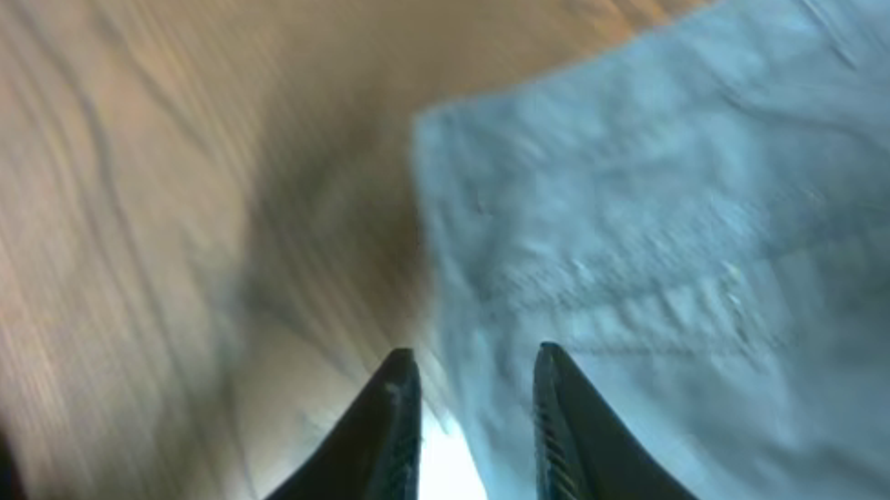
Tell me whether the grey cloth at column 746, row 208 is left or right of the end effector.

right

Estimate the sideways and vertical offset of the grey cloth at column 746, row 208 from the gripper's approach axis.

right by 10.2 cm, down by 3.1 cm

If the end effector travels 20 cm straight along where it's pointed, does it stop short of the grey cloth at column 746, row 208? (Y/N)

N

